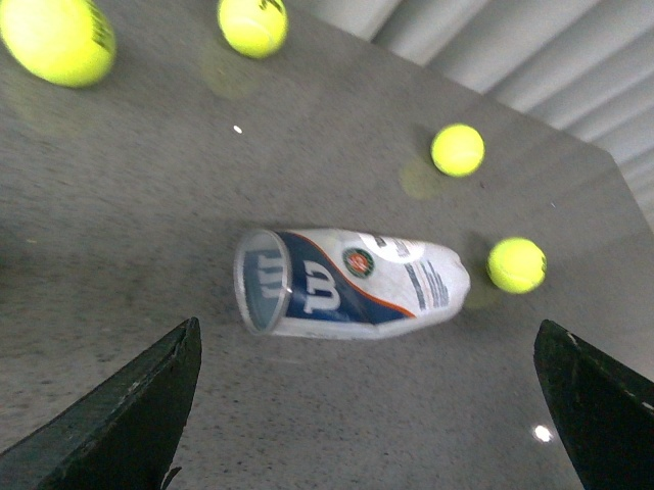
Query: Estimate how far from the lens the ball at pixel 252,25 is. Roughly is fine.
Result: about 39 centimetres
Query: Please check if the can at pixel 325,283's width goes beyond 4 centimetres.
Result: yes
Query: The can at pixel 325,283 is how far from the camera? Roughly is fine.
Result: about 28 centimetres
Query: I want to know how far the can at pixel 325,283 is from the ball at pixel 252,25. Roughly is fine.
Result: about 27 centimetres
